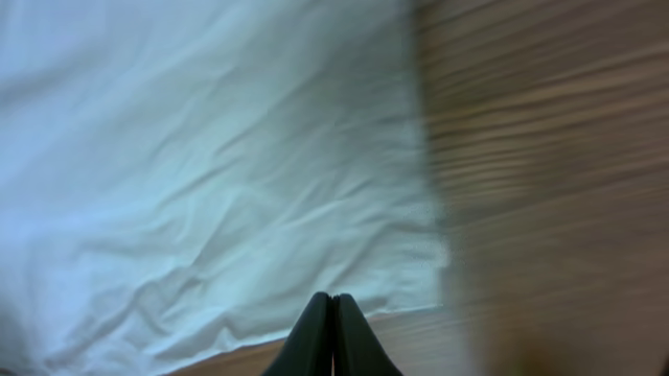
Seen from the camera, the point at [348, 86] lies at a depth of 19.2 centimetres.
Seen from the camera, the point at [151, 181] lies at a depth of 23.7 centimetres.
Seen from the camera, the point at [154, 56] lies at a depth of 19.3 centimetres.
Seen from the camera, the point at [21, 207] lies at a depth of 26.0 centimetres.
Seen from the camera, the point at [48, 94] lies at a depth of 21.0 centimetres.
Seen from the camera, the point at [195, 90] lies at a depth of 20.1 centimetres.
